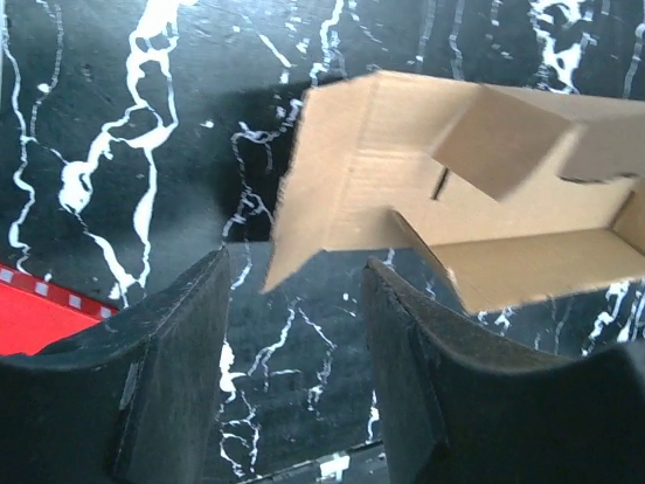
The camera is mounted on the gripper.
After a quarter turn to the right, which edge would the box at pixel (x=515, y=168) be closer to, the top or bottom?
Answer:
bottom
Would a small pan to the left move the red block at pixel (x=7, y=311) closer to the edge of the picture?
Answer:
no
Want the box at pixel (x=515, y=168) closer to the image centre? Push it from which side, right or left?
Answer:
right
